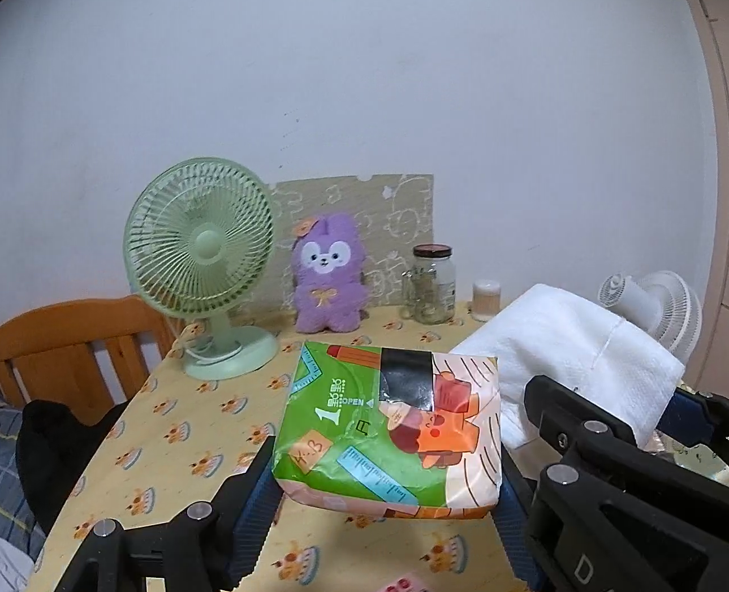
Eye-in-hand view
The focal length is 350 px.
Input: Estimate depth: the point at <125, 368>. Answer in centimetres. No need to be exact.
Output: That's 70 cm.
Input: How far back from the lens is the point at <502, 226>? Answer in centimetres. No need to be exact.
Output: That's 73 cm.
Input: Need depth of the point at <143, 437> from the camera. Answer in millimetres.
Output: I'd estimate 360 mm.
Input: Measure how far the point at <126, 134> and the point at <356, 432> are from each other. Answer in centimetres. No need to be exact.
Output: About 81 cm apart.
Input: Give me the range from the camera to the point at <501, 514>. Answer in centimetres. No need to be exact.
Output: That's 8 cm.
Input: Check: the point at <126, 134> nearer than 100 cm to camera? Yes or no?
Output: Yes
